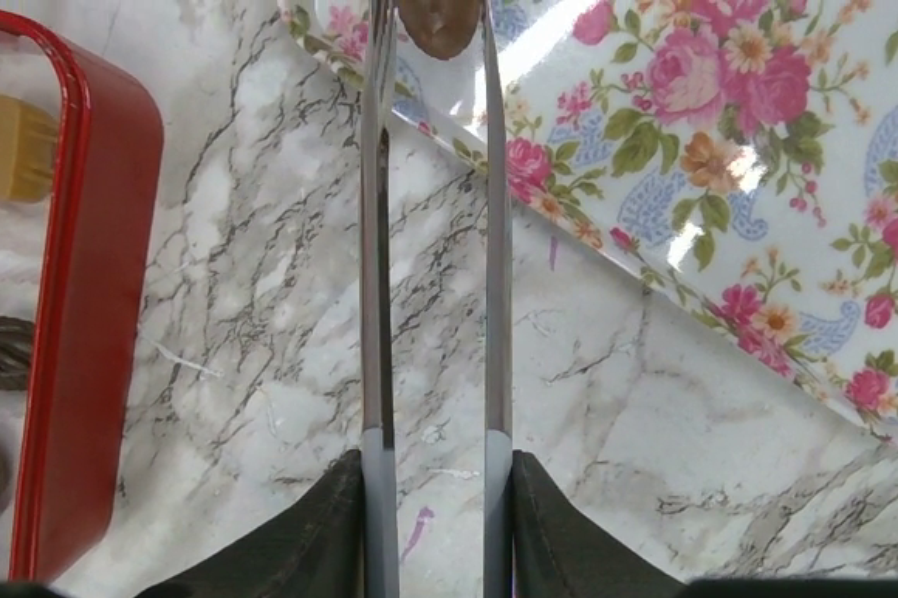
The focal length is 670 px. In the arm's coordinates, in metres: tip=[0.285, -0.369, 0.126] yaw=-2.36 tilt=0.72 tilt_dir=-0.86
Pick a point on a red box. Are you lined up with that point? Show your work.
Red box: at (109, 140)
Spot straight below the gripper: (435, 384)
Error right in the image ≈ -0.095 m
Error up in the image ≈ 0.082 m
Image right, in the arm's axes = (cos(yaw), sin(yaw)) = (cos(-2.36), sin(-2.36)) = (-0.710, -0.704)
Image up, in the arm's axes = (-sin(yaw), cos(yaw)) = (0.704, -0.710)
Move = error right × image right + error up × image up = -0.095 × (-0.710, -0.704) + 0.082 × (0.704, -0.710) = (0.125, 0.009) m
Goal = tip + move = (0.285, -0.369) + (0.125, 0.009) = (0.410, -0.360) m
Length of the move = √(0.125² + 0.009²) = 0.125 m
Lined up (within 0.02 m)? 0.125 ≥ 0.02, so no
